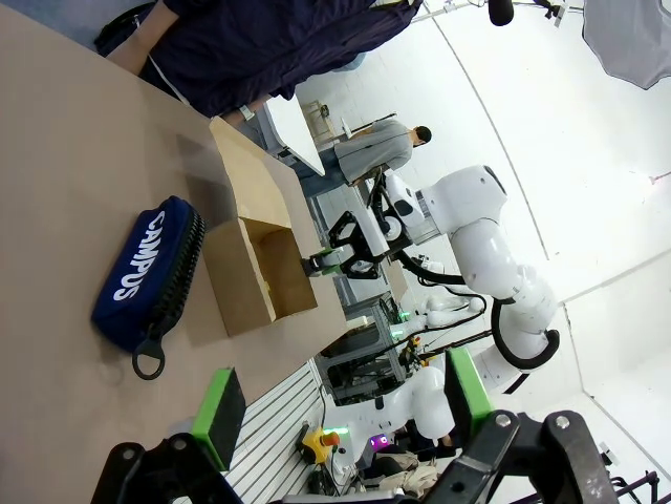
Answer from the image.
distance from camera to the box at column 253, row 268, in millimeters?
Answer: 592 mm
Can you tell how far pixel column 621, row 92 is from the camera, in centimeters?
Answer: 328.3 cm
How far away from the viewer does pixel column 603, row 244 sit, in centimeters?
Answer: 349.3 cm
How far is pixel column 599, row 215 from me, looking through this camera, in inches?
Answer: 137.6 in
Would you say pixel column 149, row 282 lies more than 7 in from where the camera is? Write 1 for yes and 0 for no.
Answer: 1
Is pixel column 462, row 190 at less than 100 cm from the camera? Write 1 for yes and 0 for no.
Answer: 1
